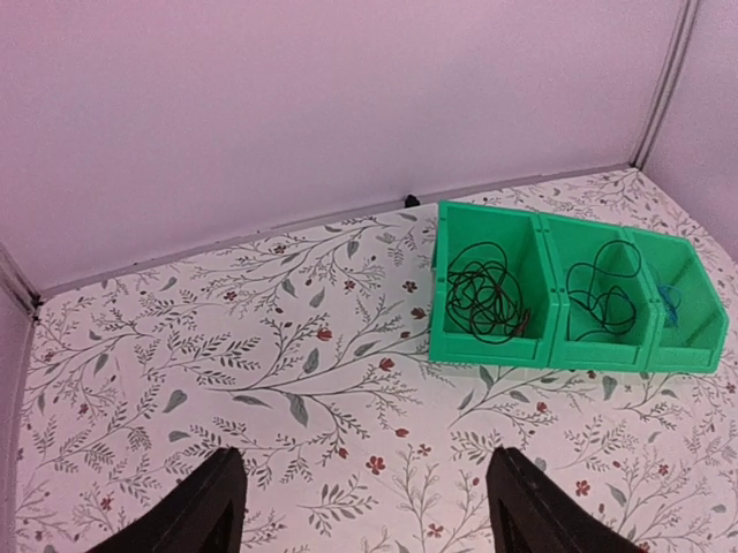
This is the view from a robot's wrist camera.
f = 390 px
Query: How far is pixel (x=265, y=440) from me, looking through this camera?
Result: 33.4cm
Query: how far away is pixel (x=418, y=402) from the camera in this shot
Result: 36.1cm
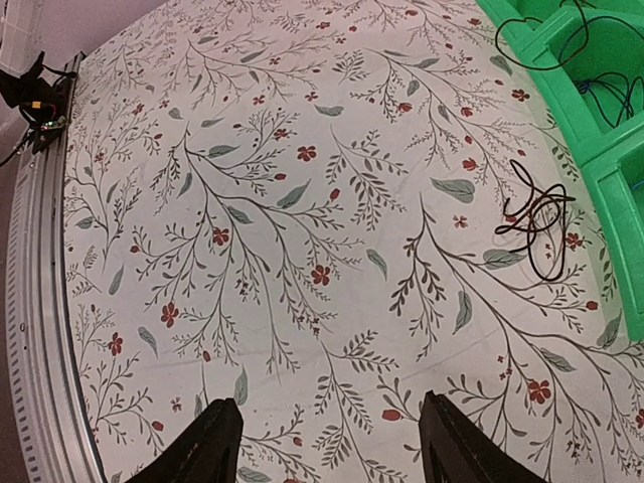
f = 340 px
Query: How far is pixel (x=291, y=89) from me, looking through this camera?
Result: 31.3cm
Query: how far away is pixel (x=531, y=354) from the camera in this shot
Result: 17.8cm
